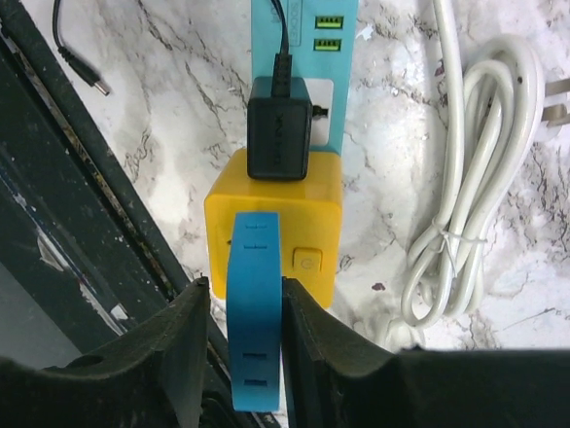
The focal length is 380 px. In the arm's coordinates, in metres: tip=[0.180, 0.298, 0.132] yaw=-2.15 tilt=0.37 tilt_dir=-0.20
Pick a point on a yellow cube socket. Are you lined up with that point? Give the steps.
Yellow cube socket: pixel (309, 204)
Spot straight below the gripper: (246, 286)
Error right in the image: about 0.022 m
Error up in the image: about 0.024 m
Image right, in the arm's axes = (cos(yaw), sin(yaw)) = (cos(-2.15), sin(-2.15)) = (-0.547, -0.837)
Image up, in the arm's axes = (-sin(yaw), cos(yaw)) = (0.837, -0.547)
Move = error right * image right + error up * image up = 0.022 * (-0.547, -0.837) + 0.024 * (0.837, -0.547) = (0.008, -0.032) m
New position = tip + move = (0.180, 0.298) + (0.008, -0.032) = (0.188, 0.266) m
Distance to move = sqrt(0.008^2 + (-0.032)^2) = 0.033 m
Lined up (within 0.02 m)? 0.033 >= 0.02, so no
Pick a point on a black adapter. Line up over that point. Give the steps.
Black adapter: pixel (279, 116)
Spot straight below the gripper: (246, 286)
Error right in the image: about 0.009 m
Error up in the image: about 0.057 m
Image right, in the arm's axes = (cos(yaw), sin(yaw)) = (cos(-2.15), sin(-2.15)) = (-0.547, -0.837)
Image up, in the arm's axes = (-sin(yaw), cos(yaw)) = (0.837, -0.547)
Move = error right * image right + error up * image up = 0.009 * (-0.547, -0.837) + 0.057 * (0.837, -0.547) = (0.043, -0.039) m
New position = tip + move = (0.180, 0.298) + (0.043, -0.039) = (0.223, 0.259) m
Distance to move = sqrt(0.043^2 + (-0.039)^2) = 0.058 m
Already lined up (within 0.02 m)? 0.058 >= 0.02, so no
